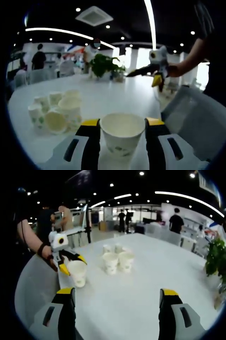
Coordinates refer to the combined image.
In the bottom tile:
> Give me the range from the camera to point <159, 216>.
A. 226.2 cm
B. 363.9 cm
A
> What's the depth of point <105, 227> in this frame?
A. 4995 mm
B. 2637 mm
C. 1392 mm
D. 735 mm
A
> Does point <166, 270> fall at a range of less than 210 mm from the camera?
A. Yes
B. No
B
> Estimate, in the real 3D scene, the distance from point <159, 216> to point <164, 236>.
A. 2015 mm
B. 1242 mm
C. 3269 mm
A
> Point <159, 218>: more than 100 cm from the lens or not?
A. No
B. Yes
B
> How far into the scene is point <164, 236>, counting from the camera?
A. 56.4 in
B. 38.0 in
B
